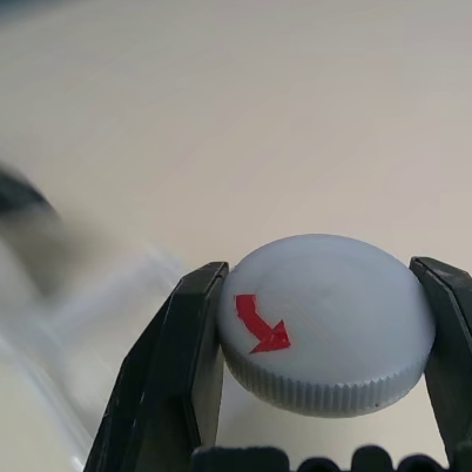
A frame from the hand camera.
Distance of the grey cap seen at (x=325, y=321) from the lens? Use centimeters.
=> 10 cm.
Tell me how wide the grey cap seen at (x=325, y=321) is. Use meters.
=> 0.05 m.
